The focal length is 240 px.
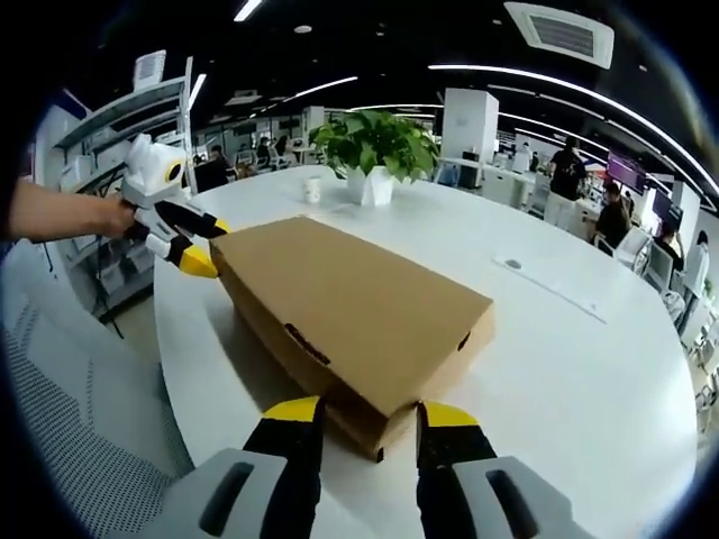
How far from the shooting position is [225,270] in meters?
0.197

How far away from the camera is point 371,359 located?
0.116 metres

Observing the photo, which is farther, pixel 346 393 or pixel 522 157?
pixel 522 157

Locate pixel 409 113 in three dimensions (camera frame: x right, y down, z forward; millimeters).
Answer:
(1117, -4819, 5170)

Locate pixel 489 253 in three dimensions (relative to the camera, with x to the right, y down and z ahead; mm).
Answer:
(266, -79, 474)

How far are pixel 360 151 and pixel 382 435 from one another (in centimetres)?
63.6

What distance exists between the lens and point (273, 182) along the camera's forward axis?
112.5 centimetres

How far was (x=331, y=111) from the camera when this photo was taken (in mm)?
5452

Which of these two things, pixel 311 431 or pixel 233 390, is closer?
pixel 311 431

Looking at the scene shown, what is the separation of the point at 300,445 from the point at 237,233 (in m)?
0.243

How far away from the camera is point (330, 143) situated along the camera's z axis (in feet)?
1.855

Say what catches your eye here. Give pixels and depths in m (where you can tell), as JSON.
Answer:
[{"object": "grey mesh chair", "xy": [67, 427]}, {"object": "closed brown cardboard shoe box", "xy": [348, 298], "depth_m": 0.157}, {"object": "small white cup", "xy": [311, 189], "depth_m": 0.696}, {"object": "potted green plant", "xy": [376, 146], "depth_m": 0.556}, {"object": "white round table", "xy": [562, 371], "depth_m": 0.220}]

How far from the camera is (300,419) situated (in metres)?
0.084

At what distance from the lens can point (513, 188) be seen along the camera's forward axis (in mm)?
2476

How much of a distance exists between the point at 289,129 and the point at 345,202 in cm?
682.9

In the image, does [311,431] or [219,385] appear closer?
[311,431]

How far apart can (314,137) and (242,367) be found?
0.617m

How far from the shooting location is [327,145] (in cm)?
57.5
